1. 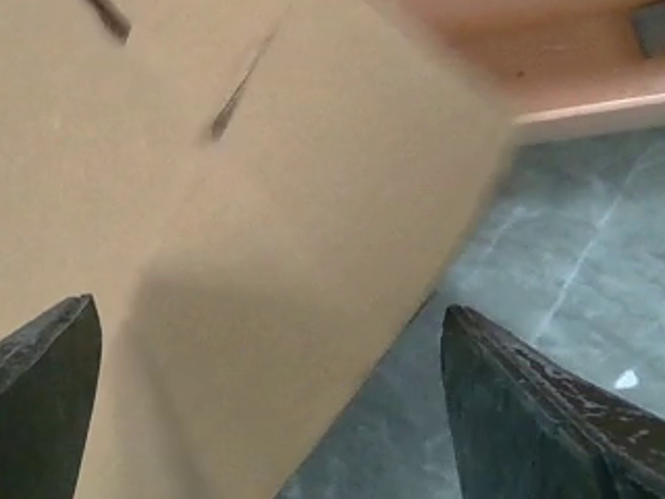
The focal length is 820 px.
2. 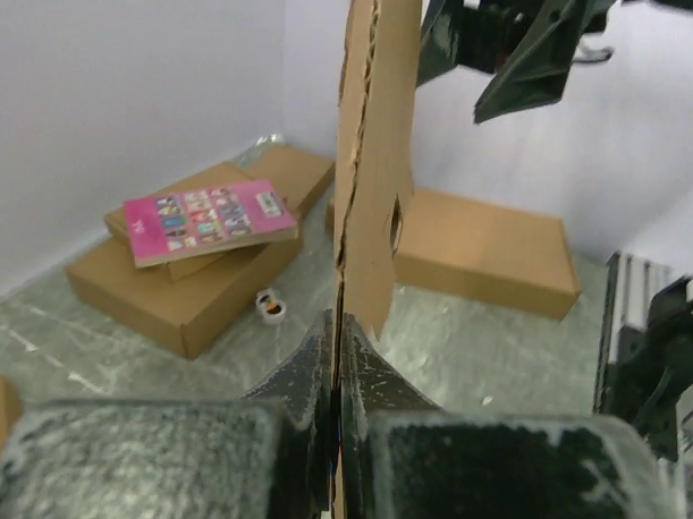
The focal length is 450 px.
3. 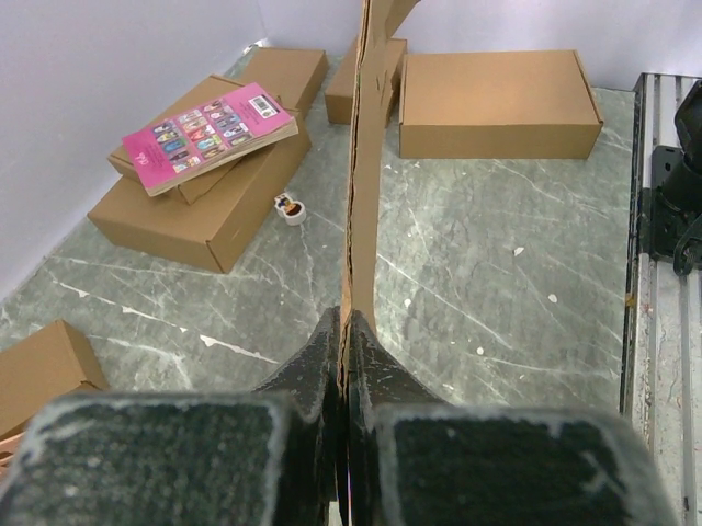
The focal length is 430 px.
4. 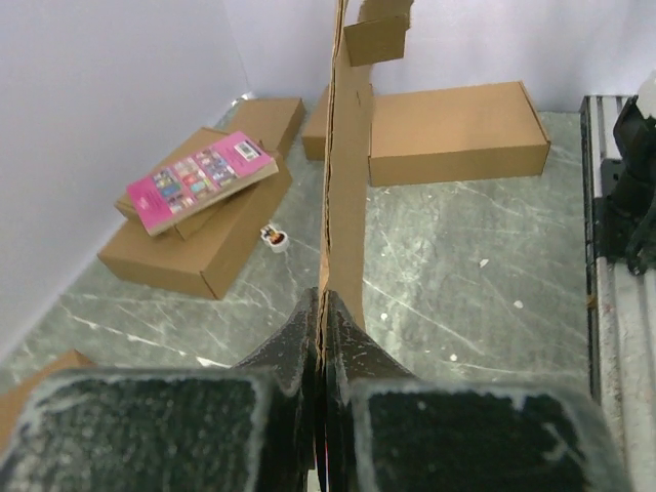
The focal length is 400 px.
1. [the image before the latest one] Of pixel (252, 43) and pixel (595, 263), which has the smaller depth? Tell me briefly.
In the depth comparison of pixel (252, 43) and pixel (595, 263), the closer one is pixel (595, 263).
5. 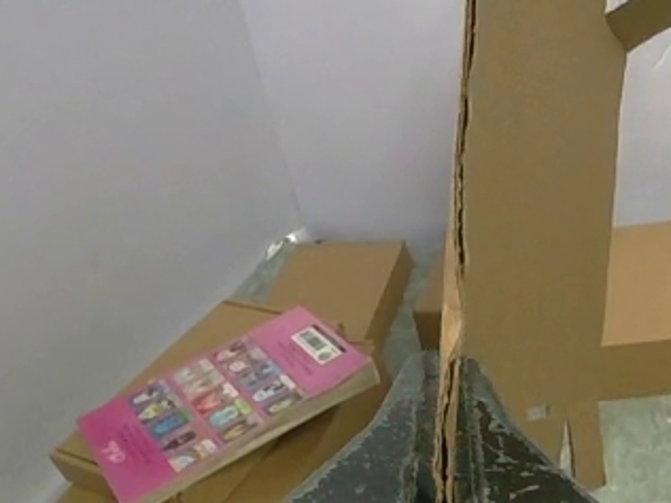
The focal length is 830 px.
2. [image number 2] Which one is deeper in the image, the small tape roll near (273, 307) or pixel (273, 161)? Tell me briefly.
Depth comparison of pixel (273, 161) and the small tape roll near (273, 307): the farther is pixel (273, 161).
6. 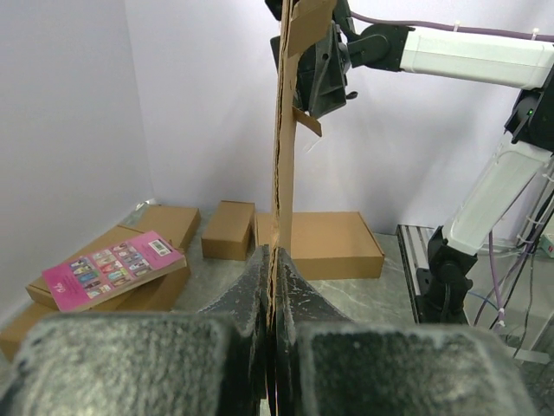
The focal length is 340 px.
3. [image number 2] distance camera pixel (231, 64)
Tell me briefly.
Pixel (231, 64) sits 77.6 centimetres from the camera.
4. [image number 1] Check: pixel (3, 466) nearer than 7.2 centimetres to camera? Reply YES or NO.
NO.
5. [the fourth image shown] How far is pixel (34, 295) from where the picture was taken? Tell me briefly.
Seen from the camera, pixel (34, 295) lies at a depth of 59.5 centimetres.
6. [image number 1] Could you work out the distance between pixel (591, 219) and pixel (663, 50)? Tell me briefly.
Taking depth into account, pixel (591, 219) and pixel (663, 50) are 4.8 centimetres apart.
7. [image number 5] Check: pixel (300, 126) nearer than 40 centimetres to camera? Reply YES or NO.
NO.
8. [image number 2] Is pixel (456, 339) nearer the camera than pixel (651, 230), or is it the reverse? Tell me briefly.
In the depth comparison of pixel (456, 339) and pixel (651, 230), the closer one is pixel (456, 339).
